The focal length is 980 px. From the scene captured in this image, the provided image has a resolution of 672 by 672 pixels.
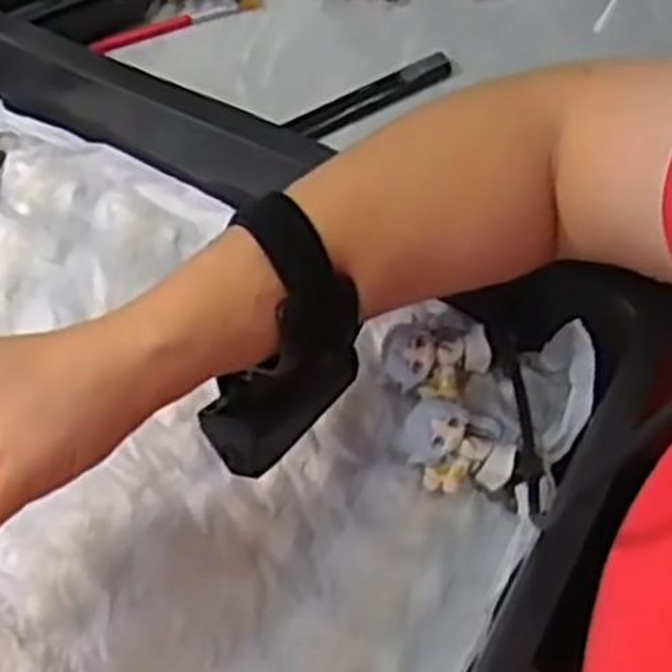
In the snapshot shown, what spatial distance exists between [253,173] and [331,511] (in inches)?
6.37

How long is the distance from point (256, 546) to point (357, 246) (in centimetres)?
14.6

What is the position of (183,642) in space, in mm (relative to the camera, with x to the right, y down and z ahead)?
(-62, 125, 403)

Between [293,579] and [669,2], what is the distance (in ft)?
1.275

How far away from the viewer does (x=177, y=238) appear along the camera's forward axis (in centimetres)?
49.9

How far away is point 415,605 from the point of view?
16.14 inches

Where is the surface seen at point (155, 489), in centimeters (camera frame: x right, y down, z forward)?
(-7.9, 6.7, 43.2)

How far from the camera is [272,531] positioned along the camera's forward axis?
1.413ft

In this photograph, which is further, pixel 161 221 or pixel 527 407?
pixel 161 221

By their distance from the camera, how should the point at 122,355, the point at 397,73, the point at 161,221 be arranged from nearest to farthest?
the point at 122,355, the point at 161,221, the point at 397,73

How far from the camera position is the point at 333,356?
38.0 centimetres

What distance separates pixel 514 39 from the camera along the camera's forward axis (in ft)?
1.819

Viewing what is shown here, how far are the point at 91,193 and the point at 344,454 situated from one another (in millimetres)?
195

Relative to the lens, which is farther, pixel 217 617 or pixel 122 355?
pixel 217 617

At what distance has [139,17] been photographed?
596 mm

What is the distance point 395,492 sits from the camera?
432 millimetres

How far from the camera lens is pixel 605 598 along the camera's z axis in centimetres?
30.9

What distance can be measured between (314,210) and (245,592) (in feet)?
0.539

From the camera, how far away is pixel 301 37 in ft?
1.879

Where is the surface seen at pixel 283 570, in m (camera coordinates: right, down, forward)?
(-0.022, 0.101, 0.422)

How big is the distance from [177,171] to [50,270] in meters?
0.081

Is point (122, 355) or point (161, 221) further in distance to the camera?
point (161, 221)

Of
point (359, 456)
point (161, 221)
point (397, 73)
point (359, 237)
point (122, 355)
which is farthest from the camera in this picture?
point (397, 73)
